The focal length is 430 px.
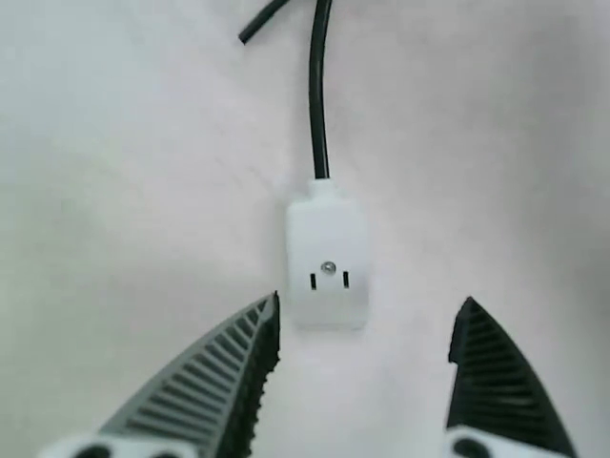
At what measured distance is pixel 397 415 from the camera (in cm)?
18.9

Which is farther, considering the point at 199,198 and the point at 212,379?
the point at 199,198

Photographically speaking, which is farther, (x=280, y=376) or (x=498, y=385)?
(x=280, y=376)

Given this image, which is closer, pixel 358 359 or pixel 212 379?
pixel 212 379

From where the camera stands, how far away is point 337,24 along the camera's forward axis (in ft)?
0.52

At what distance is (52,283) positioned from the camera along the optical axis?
191mm

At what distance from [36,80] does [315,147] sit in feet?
0.39

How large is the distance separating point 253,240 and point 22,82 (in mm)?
114

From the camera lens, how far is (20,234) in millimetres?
188

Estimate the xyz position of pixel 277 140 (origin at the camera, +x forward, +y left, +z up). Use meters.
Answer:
(0.170, 0.011, 0.035)

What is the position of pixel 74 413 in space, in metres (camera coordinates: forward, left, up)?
(0.204, 0.109, -0.087)

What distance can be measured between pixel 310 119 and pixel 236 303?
3.26 inches

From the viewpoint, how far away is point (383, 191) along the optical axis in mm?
170

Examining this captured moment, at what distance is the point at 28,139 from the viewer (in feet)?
0.59

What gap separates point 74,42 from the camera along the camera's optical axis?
17.0 centimetres

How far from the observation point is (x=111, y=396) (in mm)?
200

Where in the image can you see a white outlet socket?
(327, 267)

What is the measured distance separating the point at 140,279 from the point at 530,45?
17.8 centimetres
